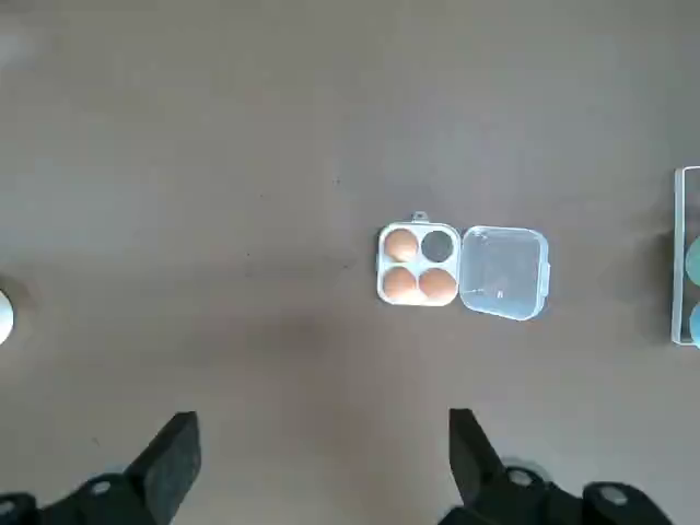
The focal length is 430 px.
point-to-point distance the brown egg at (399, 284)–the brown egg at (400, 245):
0.049 meters.
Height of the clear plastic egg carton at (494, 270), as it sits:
0.105 meters.
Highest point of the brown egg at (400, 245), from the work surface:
0.031 meters.
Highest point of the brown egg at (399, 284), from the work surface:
0.043 meters.
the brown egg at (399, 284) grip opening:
0.041 meters.
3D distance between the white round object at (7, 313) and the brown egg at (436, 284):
0.589 meters.
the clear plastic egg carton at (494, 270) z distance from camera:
0.515 meters.
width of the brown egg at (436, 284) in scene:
0.047 meters.
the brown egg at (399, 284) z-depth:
0.526 meters.
